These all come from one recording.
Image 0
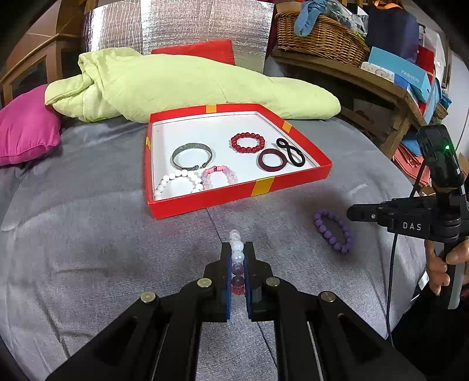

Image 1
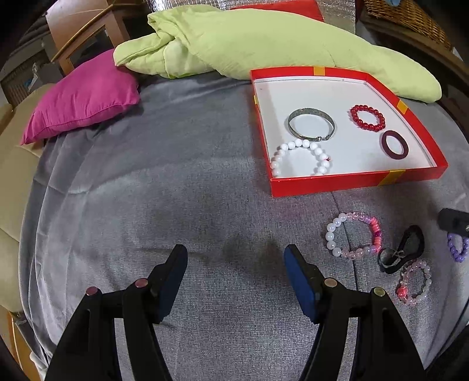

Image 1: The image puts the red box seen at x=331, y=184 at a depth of 149mm.
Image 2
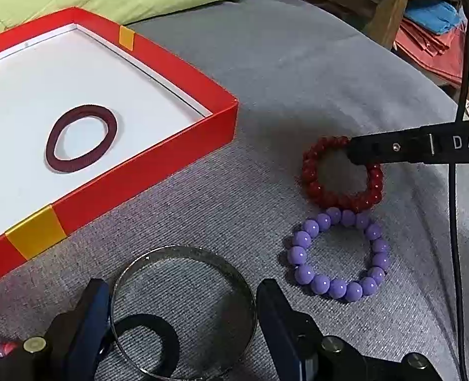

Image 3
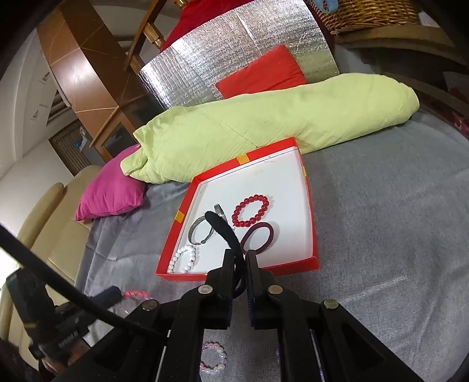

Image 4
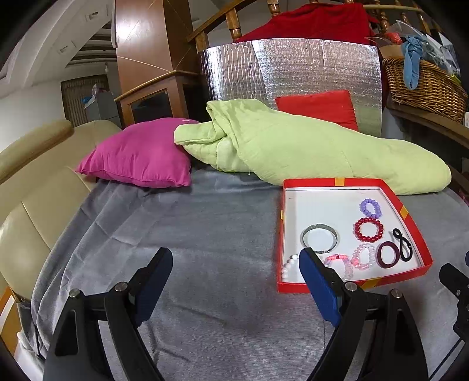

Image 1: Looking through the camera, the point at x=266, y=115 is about 232mm away.
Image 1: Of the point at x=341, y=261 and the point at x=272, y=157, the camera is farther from the point at x=272, y=157.
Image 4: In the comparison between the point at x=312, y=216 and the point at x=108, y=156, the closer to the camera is the point at x=312, y=216.
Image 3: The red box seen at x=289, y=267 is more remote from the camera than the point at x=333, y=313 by 116mm.
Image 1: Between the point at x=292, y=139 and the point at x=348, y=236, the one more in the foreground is the point at x=348, y=236.
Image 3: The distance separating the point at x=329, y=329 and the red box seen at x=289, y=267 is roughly 126mm.
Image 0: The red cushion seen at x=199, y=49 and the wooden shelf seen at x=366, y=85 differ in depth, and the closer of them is the wooden shelf.
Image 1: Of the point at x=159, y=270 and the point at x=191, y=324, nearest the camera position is the point at x=159, y=270.
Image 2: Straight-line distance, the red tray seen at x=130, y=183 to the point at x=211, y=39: 239mm.
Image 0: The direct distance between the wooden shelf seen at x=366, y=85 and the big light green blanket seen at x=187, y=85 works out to 614mm.
